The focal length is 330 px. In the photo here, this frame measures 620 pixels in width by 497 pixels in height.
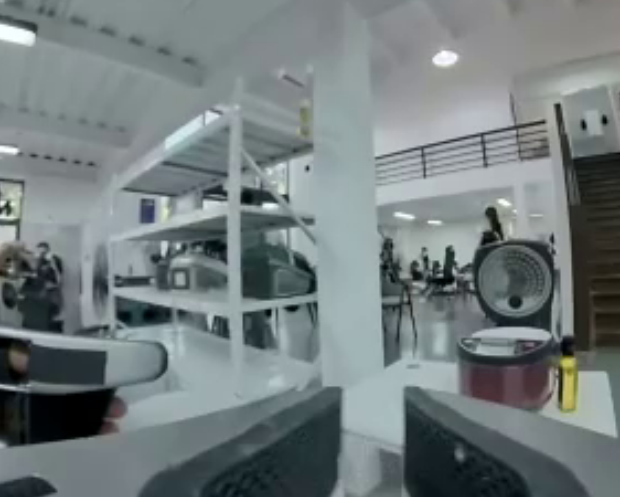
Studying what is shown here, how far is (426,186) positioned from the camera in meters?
6.880

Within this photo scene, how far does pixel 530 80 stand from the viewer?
5.252 meters

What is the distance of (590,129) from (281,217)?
659.5 cm

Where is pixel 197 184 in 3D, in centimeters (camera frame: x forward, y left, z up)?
(260.9, 90.3, 49.9)

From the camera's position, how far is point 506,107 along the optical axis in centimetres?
561.6

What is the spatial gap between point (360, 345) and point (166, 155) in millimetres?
1523

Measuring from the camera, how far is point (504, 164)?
577.8cm

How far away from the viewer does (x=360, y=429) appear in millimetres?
818

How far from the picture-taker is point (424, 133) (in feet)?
22.349

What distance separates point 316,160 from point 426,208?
5895 millimetres

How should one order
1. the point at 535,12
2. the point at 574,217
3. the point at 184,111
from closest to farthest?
the point at 574,217 < the point at 184,111 < the point at 535,12

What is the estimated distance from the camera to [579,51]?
4.354 metres

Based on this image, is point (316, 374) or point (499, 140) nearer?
point (316, 374)

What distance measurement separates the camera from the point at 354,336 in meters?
1.513

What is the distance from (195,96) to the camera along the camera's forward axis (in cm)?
281.3

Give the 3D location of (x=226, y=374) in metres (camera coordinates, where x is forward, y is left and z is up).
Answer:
(1.707, 0.448, -0.656)

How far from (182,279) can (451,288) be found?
18.045 ft

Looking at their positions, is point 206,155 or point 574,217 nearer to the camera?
point 206,155

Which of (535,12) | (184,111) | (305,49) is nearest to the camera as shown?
(305,49)

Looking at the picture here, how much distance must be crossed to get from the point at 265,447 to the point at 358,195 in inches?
61.75

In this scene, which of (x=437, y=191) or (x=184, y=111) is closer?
(x=184, y=111)

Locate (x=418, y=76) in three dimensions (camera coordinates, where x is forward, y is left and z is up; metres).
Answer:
(6.636, -2.345, 3.885)

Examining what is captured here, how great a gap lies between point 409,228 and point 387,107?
2.941m
